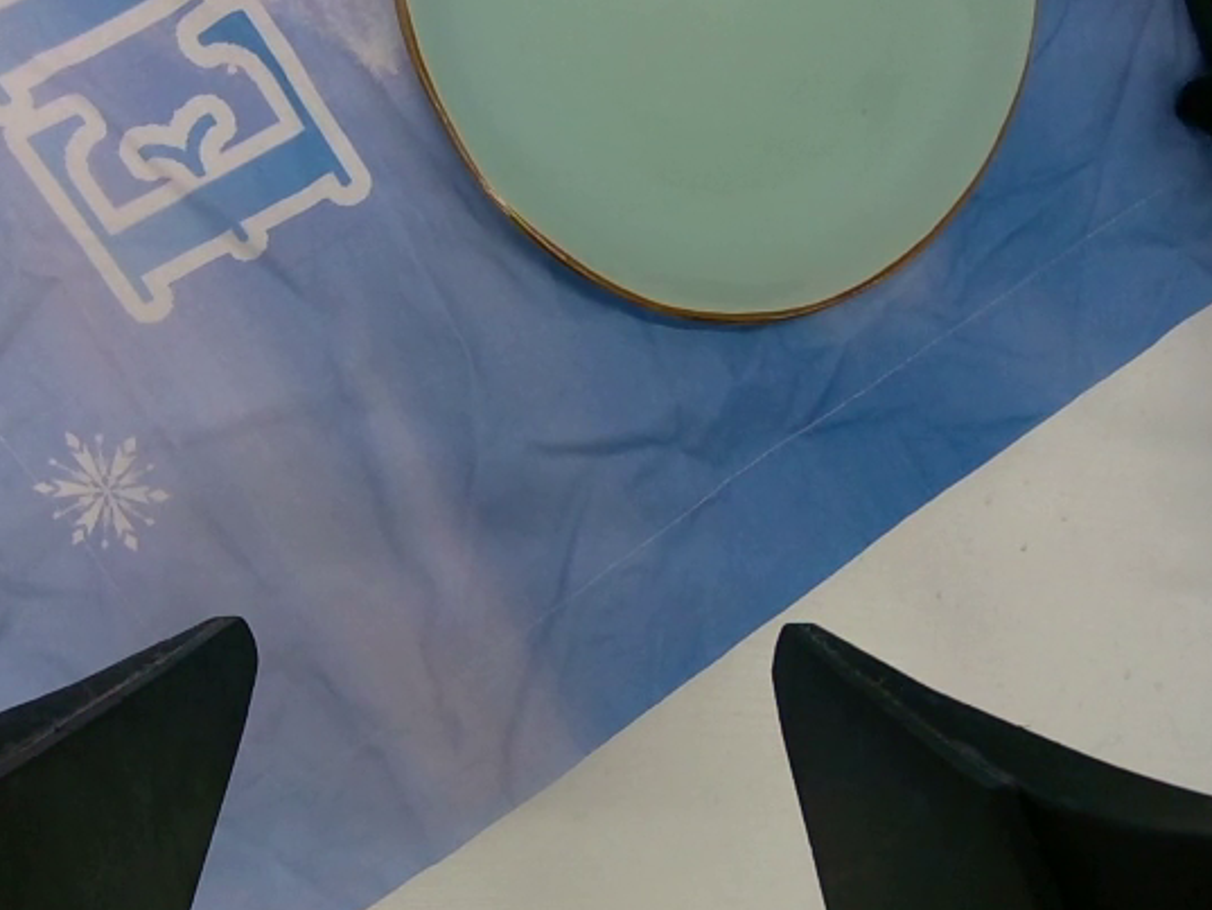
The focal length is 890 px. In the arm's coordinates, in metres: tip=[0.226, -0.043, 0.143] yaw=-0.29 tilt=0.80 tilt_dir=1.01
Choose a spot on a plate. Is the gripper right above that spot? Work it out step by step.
Plate: pixel (727, 150)
Where the gripper would land: (420, 546)
Gap right in the picture ≈ 0.094 m
Gap up in the picture ≈ 0.121 m
Picture right, in the arm's axes = (cos(yaw), sin(yaw)) = (cos(-0.29), sin(-0.29)) = (0.958, -0.286)
Picture up, in the arm's axes = (-sin(yaw), cos(yaw)) = (0.286, 0.958)
Move = gap right × picture right + gap up × picture up = 0.094 × (0.958, -0.286) + 0.121 × (0.286, 0.958) = (0.125, 0.089) m
Goal = tip + move = (0.226, -0.043) + (0.125, 0.089) = (0.351, 0.046) m
Distance to move = √(0.125² + 0.089²) = 0.153 m
Lined up (within 0.02 m)? 0.153 ≥ 0.02, so no
